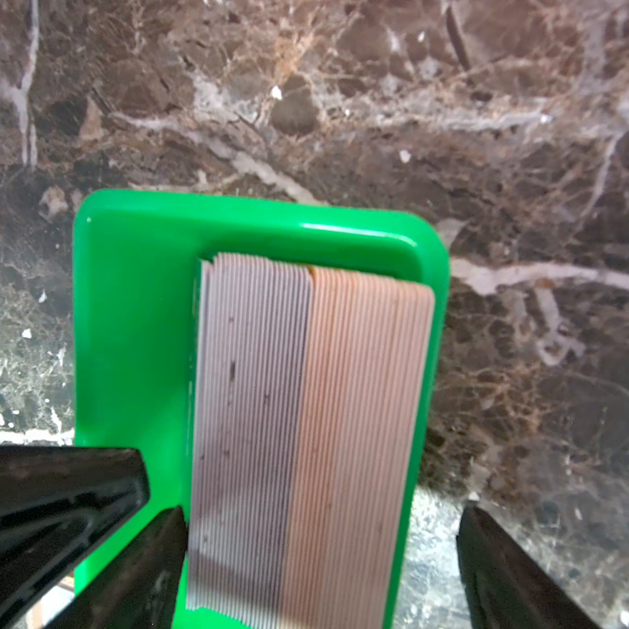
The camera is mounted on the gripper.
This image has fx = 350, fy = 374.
Operator: I want to point straight at the green tray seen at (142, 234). In my camera view, up or down?
Robot: Up
Operator: Whether the green tray is to the gripper's right.
Robot: No
Operator: Determine if the end effector, advanced 8 cm along its pointing direction, would still be short of the green tray.
Robot: No
